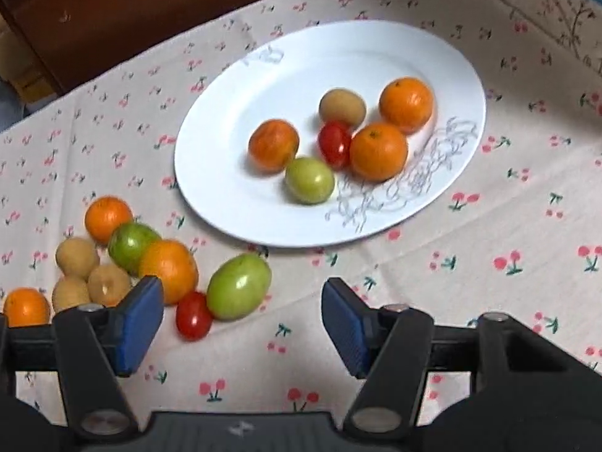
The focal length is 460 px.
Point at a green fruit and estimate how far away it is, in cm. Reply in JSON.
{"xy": [237, 288], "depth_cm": 21.5}
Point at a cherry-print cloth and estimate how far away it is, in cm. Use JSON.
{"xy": [591, 219], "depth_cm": 17.9}
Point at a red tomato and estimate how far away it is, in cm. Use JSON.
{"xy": [192, 316], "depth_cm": 22.0}
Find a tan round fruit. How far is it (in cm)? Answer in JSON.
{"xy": [110, 282], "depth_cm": 24.8}
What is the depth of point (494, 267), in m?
0.19
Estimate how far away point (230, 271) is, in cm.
21.9
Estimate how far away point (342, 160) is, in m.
0.25
